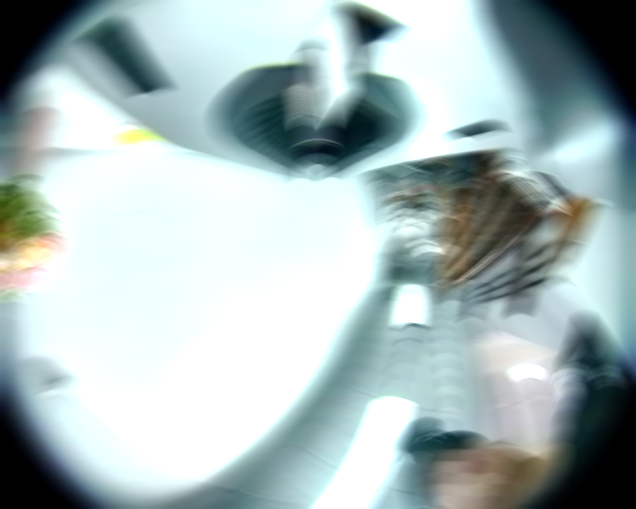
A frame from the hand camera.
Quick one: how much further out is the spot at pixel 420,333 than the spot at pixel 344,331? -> 0.44 meters
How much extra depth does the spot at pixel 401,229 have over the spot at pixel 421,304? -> 1.68 meters
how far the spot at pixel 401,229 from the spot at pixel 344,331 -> 4.01 meters
